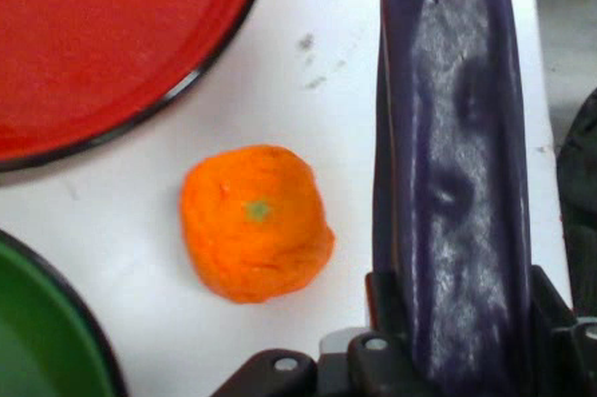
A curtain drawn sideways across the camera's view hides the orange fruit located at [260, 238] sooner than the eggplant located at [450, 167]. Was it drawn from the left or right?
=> left
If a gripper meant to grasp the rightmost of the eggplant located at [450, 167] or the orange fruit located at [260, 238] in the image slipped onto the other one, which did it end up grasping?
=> the orange fruit
